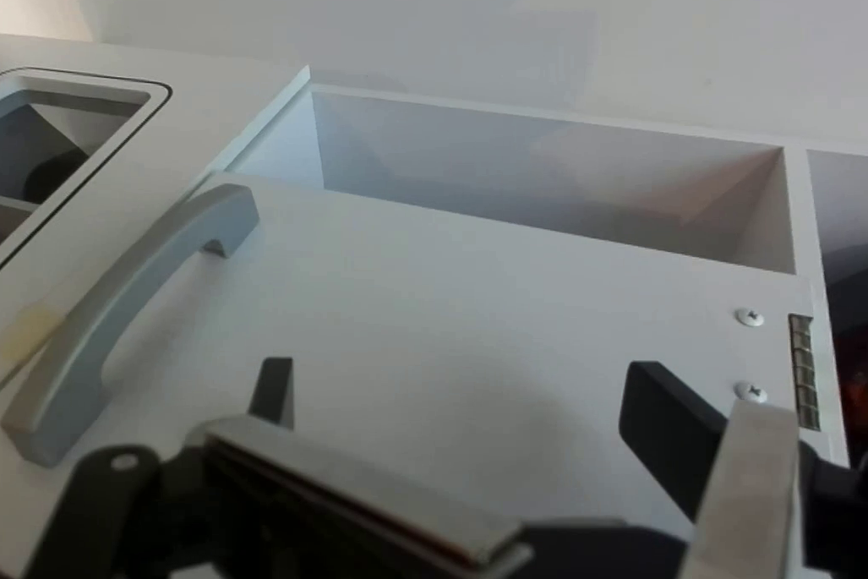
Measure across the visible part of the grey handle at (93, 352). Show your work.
Physical size ~ 12.0 cm
Edge pixels: (15, 447), (233, 185)
Apparent size = sqrt((233 - 15)**2 + (447 - 185)**2) = 341 px
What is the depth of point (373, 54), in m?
0.403
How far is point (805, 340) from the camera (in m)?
0.196
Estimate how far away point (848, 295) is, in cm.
30.0
